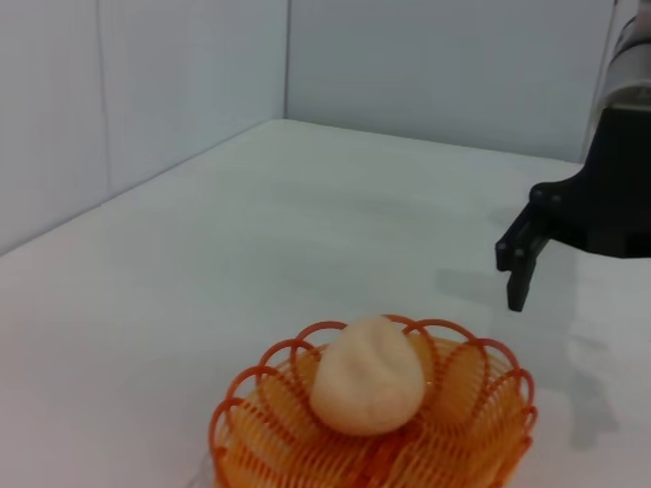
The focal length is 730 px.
Give me the range from the camera to point (80, 211). A rough figure will do. roughly 0.61 m
How far back from the lens is point (122, 239)? A rough figure will do. roughly 0.58 m
Let me know the depth of point (199, 272). A rough figure will do. roughly 0.54 m
Find the depth of point (27, 447). A rough figure will do. roughly 0.36 m
Along the viewing direction, how far away is point (91, 24)? A rough figure will do. roughly 0.58 m
How far is point (199, 272) away from point (91, 24)? A rough figure will do. roughly 0.22 m
